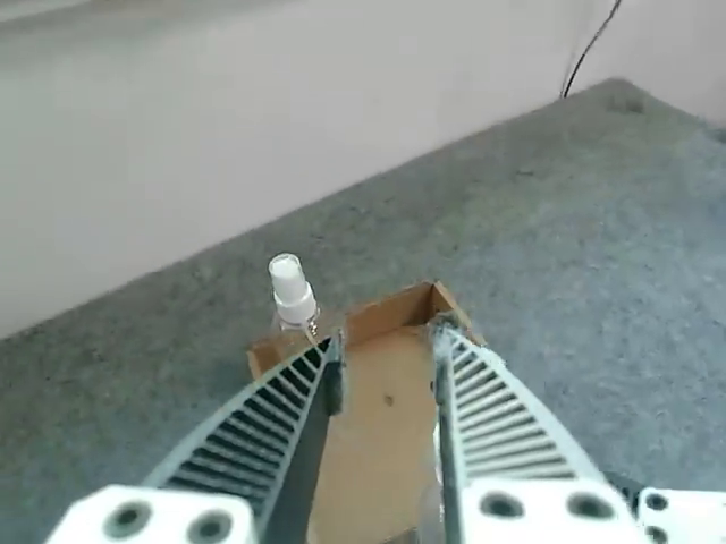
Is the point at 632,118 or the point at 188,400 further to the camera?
the point at 632,118

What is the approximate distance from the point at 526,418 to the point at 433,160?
512mm

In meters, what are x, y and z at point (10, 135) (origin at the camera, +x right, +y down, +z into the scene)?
(-0.248, -0.096, 0.362)

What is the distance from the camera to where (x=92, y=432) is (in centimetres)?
37.7

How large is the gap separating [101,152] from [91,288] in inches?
5.08

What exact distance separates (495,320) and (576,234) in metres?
0.134

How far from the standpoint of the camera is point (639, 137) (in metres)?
0.579

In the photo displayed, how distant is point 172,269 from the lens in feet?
1.604

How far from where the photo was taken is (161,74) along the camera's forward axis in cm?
39.3

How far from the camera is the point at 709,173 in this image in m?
0.525

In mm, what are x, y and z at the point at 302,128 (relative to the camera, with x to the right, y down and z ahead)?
(-57, -135, 486)

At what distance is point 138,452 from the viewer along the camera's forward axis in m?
0.363

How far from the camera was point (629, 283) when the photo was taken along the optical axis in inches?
17.00

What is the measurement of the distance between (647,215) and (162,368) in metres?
0.457

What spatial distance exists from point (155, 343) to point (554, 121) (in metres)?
0.504

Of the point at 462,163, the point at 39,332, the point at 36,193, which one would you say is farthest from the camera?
the point at 462,163

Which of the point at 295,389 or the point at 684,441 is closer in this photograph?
the point at 295,389

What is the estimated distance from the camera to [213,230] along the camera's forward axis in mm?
495

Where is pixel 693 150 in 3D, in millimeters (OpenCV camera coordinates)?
(359, -131, 556)

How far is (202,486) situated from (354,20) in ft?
1.476

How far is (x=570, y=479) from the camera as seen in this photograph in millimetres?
81

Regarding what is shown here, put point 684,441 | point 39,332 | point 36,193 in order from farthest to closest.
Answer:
point 39,332, point 36,193, point 684,441
